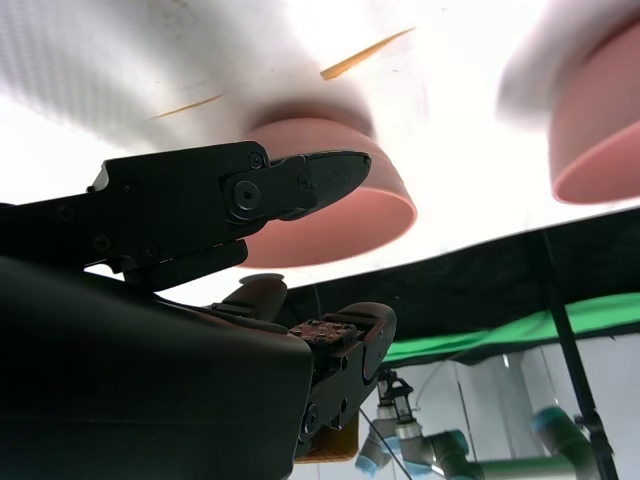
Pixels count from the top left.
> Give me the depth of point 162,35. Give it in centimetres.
~15.1 cm
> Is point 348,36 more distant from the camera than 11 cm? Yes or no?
yes
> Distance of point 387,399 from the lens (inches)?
~48.8 in
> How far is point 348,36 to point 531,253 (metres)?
~0.718 m
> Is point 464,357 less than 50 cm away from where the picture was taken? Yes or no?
no
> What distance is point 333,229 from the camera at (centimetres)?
~24.3 cm
